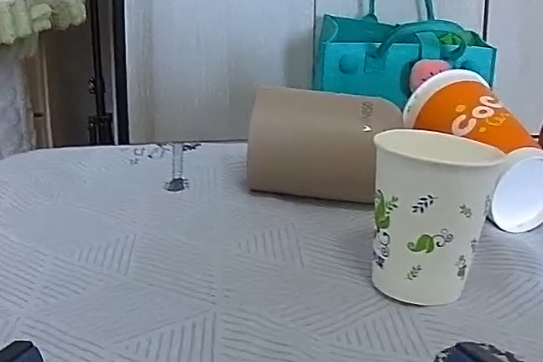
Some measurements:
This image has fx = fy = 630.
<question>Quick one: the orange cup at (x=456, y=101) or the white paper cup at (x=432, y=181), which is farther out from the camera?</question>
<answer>orange cup</answer>
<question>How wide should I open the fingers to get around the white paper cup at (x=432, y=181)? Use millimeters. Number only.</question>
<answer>58</answer>
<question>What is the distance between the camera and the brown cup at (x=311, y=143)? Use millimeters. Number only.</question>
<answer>421</answer>
